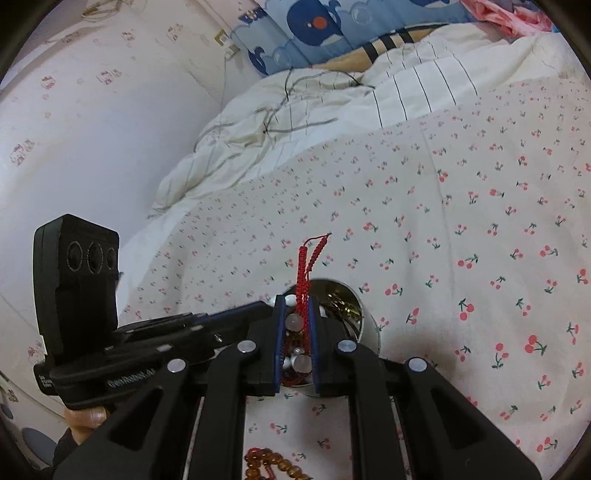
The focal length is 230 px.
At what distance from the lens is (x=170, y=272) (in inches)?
17.59

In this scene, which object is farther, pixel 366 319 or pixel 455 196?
pixel 455 196

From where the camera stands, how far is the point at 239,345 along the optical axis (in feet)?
0.262

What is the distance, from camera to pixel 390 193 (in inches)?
10.26

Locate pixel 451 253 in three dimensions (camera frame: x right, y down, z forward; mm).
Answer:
(134, 5, 164)

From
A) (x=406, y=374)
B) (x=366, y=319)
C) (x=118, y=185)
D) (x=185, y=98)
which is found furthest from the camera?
(x=185, y=98)

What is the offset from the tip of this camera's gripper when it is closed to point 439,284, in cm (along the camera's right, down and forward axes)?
(11.4, -0.7, 2.6)

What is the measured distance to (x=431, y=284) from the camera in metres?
0.160

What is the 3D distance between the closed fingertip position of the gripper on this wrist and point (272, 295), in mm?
155

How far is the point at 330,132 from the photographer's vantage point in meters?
0.459

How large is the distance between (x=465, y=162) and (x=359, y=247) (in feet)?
0.553

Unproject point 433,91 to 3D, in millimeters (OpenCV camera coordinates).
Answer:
(268, -308, 306)

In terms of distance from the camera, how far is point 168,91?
743 mm

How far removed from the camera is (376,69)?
20.47 inches

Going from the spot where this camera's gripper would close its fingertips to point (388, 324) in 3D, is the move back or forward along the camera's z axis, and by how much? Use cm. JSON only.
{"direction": "forward", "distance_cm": 4.9}

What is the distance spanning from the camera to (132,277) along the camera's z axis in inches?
17.12

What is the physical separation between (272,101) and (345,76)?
279mm

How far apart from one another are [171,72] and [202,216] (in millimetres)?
885

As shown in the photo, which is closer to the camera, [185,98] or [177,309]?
[177,309]

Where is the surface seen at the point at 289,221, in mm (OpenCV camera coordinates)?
(-11, -41, 350)

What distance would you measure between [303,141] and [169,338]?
535 mm

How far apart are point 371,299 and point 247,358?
0.516ft

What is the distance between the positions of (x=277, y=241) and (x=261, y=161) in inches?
16.30

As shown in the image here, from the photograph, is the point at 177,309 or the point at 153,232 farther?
the point at 153,232

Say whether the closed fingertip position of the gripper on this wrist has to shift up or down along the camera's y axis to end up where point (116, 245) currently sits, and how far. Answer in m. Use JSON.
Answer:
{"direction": "up", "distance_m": 0.038}

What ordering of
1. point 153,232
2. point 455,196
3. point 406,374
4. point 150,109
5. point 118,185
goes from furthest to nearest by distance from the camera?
point 150,109 > point 118,185 > point 153,232 > point 455,196 > point 406,374

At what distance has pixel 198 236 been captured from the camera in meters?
0.522
